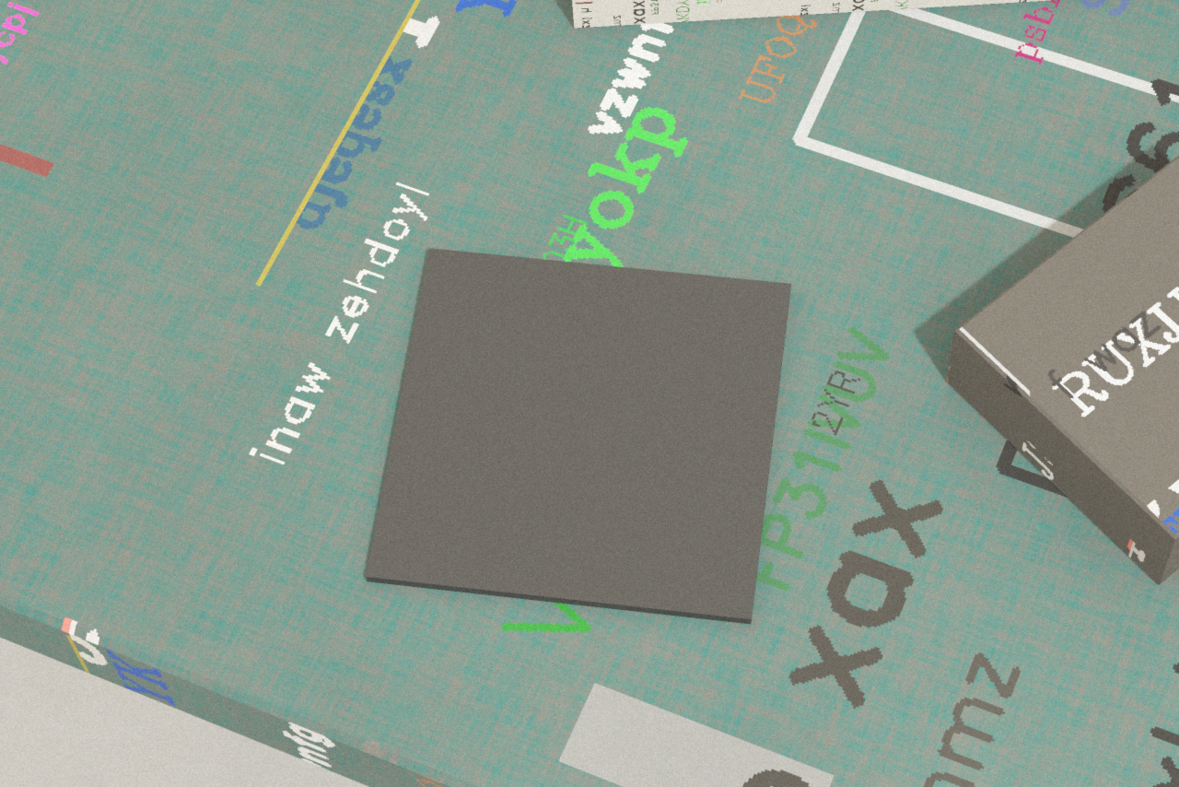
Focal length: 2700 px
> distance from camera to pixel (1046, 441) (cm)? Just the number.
65.9
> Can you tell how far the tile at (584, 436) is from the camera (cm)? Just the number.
68.0
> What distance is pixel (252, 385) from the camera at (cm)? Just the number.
69.4
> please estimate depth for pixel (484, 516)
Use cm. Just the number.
67.0
